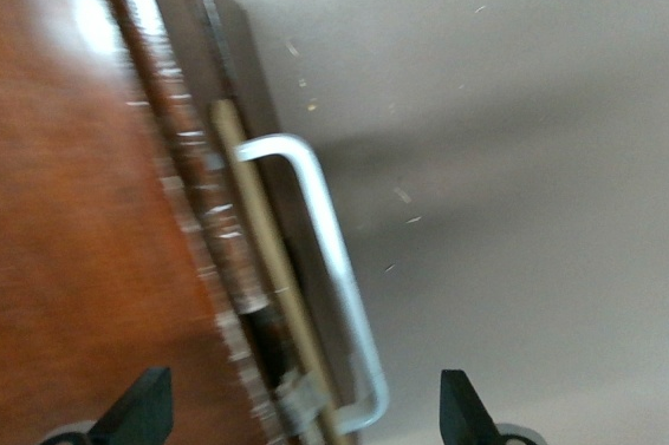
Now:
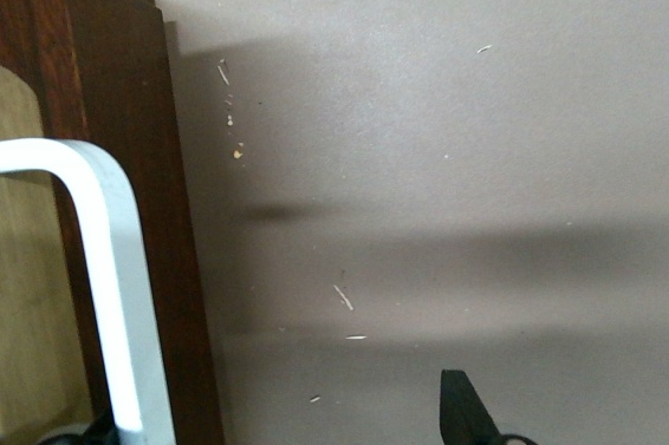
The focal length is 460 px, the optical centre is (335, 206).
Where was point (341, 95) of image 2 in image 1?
[383, 53]
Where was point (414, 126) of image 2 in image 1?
[437, 68]
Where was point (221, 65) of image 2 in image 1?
[289, 41]
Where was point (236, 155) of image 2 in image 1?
[311, 108]
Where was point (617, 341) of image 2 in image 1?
[573, 184]
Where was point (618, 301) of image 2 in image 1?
[572, 159]
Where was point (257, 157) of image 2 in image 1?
[326, 107]
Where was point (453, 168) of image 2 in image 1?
[466, 93]
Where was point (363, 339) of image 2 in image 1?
[418, 220]
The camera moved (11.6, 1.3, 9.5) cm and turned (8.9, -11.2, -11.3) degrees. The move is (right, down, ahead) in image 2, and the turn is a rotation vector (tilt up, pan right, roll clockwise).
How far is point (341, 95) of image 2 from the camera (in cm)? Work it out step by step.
In image 1: (383, 53)
Lens distortion: small
With the camera's turn undone = (383, 53) rotated by (-8.9, 11.2, 11.3) degrees = (496, 145)
Shift in x = 496 - 341 = 155 px
Pixels from centre = 496 - 335 = 161 px
Depth = (focal length · move right - pixels from centre · move ahead) / shift = (460 · 11.6 - 161 · 9.5) / 155 = (5336 - 1529.5) / 155 = 3806.5 / 155 = 24.6 cm
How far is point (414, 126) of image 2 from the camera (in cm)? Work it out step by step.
In image 1: (437, 68)
Lens distortion: small
With the camera's turn undone = (437, 68) rotated by (-8.9, 11.2, 11.3) degrees = (551, 168)
Shift in x = 551 - 414 = 137 px
Pixels from centre = 551 - 335 = 216 px
Depth = (focal length · move right - pixels from centre · move ahead) / shift = (460 · 11.6 - 216 · 9.5) / 137 = (5336 - 2052) / 137 = 3284 / 137 = 24.0 cm
